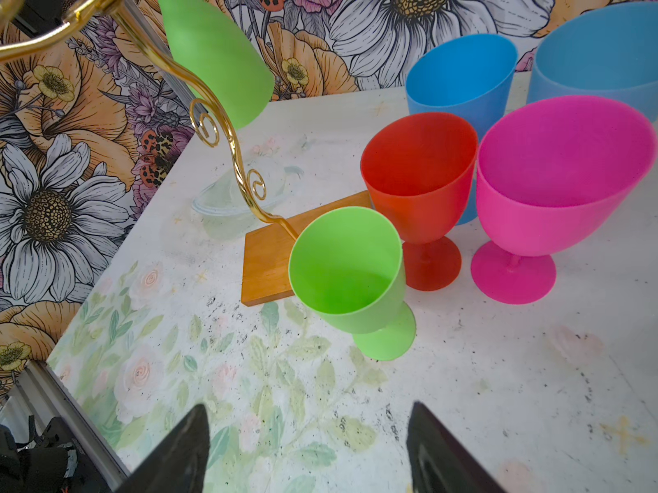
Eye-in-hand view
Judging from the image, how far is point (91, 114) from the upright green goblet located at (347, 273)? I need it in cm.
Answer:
Just about 70.9 cm.
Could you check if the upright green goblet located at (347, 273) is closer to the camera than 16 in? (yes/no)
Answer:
yes
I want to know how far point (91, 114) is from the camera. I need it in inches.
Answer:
Around 23.4 in.
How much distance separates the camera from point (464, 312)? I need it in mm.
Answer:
It's roughly 312 mm from the lens.
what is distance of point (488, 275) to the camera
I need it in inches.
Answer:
Somewhere near 12.6 in.
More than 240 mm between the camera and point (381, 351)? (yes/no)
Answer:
yes
